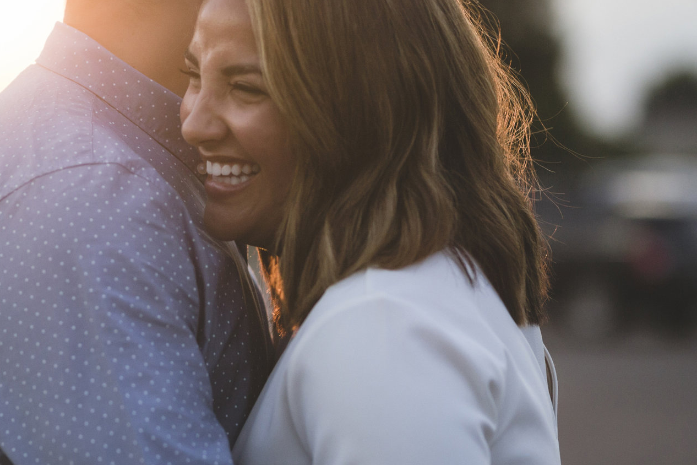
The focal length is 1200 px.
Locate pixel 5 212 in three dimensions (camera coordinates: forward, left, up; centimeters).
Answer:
(150, 44, 2)

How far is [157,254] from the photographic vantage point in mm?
1529

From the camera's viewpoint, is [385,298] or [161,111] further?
[161,111]

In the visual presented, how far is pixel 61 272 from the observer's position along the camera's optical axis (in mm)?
1447

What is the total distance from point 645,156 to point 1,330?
5202 centimetres

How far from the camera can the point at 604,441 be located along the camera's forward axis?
9.62 meters

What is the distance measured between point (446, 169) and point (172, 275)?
1.41 ft

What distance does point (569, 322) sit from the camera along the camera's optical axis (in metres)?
17.5

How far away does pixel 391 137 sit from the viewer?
1669 millimetres

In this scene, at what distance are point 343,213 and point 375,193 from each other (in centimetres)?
5

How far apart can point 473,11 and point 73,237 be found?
3.20ft

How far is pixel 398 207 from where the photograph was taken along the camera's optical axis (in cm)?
163

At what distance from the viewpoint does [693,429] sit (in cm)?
1014

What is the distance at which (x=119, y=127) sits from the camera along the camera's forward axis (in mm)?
1777

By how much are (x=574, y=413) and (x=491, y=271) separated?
9.55 m

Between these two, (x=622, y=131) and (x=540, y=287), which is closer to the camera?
(x=540, y=287)

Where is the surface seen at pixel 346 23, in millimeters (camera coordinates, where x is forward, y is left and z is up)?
(1663, 3, 290)

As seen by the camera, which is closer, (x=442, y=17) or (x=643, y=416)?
(x=442, y=17)

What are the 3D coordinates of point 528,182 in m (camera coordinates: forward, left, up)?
(2.28, -0.33, 0.10)

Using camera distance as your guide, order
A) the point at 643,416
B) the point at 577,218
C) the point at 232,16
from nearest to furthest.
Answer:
1. the point at 232,16
2. the point at 643,416
3. the point at 577,218

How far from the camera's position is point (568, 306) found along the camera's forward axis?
17401mm

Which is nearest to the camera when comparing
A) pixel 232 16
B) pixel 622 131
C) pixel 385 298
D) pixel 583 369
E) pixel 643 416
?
pixel 385 298

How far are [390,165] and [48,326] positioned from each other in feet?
1.72
